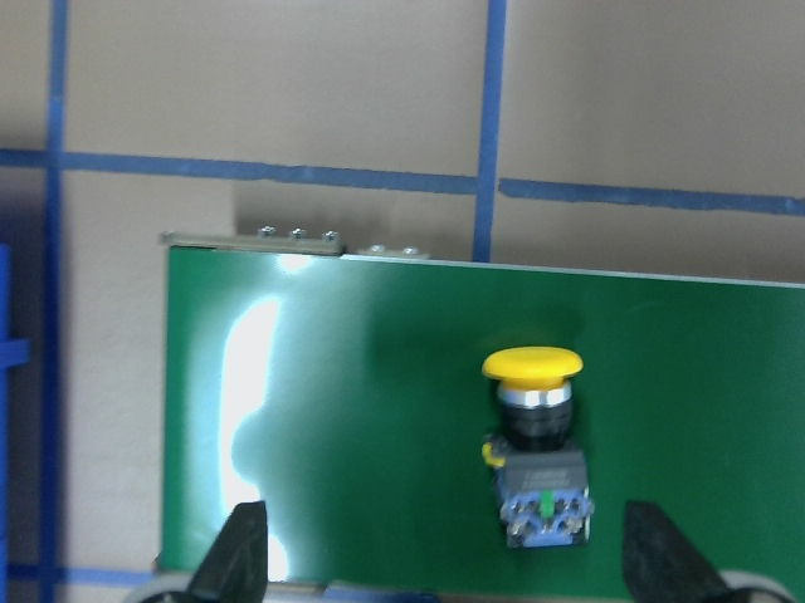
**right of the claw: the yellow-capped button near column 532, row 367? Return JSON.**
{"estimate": true}

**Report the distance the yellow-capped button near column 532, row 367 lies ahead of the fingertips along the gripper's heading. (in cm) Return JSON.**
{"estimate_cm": 9.4}

